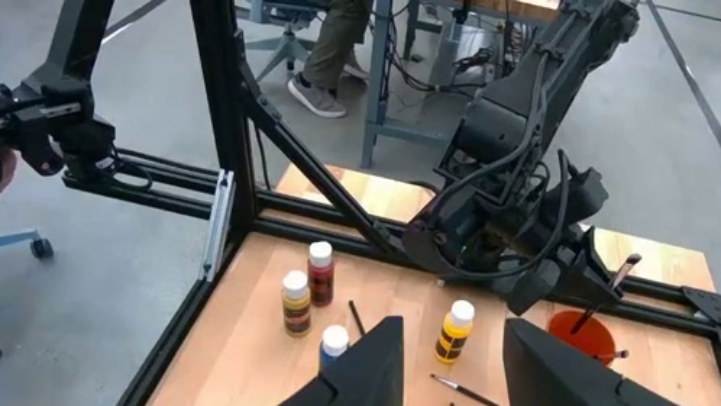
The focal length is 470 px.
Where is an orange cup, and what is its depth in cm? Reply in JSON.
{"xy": [592, 340], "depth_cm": 56.2}
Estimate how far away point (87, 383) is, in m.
1.35
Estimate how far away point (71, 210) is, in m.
1.76
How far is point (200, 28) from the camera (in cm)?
49.3
